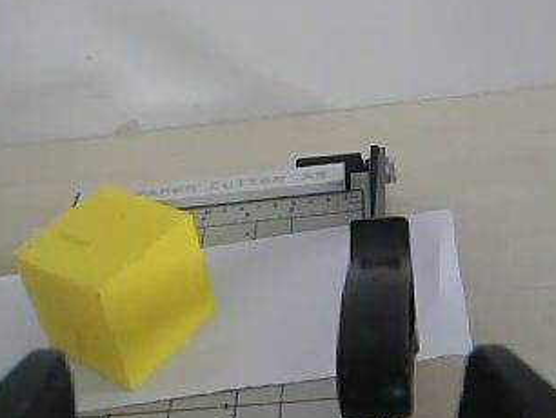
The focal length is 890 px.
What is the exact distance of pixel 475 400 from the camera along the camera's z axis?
0.110 metres

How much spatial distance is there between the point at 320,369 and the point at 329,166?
0.152 meters

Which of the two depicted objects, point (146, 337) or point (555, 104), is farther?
point (555, 104)

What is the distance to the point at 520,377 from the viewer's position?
10.7cm

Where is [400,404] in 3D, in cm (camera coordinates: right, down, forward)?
(2.8, 4.4, 20.6)

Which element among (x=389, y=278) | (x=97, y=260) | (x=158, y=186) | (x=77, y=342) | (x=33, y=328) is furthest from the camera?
(x=158, y=186)

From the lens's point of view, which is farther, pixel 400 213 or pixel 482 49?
pixel 482 49

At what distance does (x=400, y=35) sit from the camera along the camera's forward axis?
61.8cm

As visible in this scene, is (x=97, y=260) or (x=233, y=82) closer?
(x=97, y=260)

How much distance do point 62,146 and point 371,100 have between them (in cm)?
23.9

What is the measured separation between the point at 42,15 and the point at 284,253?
11.10 inches

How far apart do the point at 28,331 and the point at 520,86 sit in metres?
0.377

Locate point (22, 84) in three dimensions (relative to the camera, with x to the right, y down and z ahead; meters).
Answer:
(-0.191, -0.093, 0.667)

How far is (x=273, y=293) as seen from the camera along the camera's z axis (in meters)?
0.449

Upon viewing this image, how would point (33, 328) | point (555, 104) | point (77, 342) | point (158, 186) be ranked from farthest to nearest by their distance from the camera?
point (555, 104)
point (158, 186)
point (33, 328)
point (77, 342)

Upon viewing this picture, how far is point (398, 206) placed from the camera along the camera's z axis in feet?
1.800

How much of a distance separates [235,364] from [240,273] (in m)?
0.065

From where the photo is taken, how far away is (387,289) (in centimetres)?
24.0

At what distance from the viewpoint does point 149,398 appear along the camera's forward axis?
40.6cm

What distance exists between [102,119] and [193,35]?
104 millimetres

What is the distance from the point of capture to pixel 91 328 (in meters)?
0.401

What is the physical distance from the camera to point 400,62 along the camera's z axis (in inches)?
24.84

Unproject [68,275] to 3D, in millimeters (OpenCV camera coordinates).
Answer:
(-91, 29, 390)
